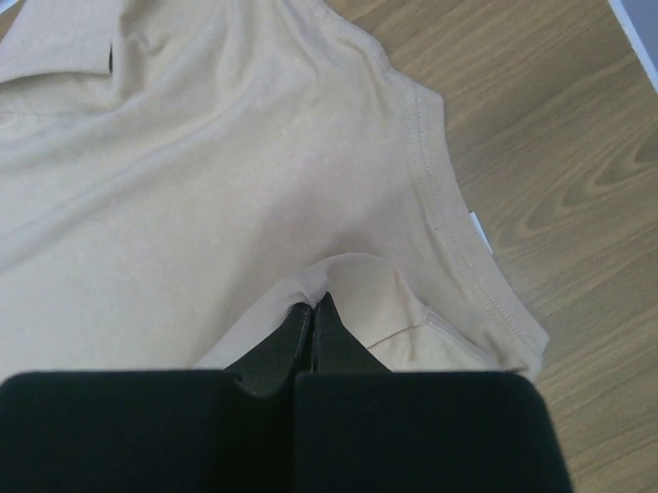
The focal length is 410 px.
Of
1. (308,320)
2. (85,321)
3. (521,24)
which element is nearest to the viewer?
(308,320)

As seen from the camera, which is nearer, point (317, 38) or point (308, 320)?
point (308, 320)

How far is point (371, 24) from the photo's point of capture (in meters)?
0.25

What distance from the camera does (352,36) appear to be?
248 mm

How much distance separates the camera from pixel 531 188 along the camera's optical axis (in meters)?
0.26

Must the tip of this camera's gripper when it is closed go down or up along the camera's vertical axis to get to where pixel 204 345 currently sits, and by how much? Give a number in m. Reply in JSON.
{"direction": "down", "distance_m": 0.046}

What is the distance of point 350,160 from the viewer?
0.844 feet

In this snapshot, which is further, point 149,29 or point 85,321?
point 85,321

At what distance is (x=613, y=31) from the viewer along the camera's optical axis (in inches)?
9.56

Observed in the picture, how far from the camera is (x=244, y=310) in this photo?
0.27 m

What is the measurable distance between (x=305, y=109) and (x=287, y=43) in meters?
0.04

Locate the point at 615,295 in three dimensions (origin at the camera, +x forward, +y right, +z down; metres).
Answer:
(0.260, 0.185, 0.030)

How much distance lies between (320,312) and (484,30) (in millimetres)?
220

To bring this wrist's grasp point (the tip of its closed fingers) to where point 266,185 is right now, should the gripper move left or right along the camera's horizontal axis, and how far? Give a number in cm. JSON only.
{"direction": "left", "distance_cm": 3.6}

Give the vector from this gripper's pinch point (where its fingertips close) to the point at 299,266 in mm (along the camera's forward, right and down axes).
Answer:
(117, -15, -8)

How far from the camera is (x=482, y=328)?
265mm

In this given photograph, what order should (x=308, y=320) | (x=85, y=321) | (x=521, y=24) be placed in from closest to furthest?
(x=308, y=320) → (x=521, y=24) → (x=85, y=321)

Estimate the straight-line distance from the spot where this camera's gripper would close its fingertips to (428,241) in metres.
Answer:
0.13

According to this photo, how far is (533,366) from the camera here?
266 mm

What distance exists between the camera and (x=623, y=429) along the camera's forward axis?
0.27m

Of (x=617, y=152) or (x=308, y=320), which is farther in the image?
(x=617, y=152)

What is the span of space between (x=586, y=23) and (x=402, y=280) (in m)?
0.19

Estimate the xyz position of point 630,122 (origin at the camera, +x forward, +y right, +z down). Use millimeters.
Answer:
(248, 186, -78)

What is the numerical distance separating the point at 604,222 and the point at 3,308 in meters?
0.41

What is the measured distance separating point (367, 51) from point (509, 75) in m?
0.09

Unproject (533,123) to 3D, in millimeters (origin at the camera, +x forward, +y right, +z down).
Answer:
(250, 126, -78)

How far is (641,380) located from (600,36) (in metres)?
0.22
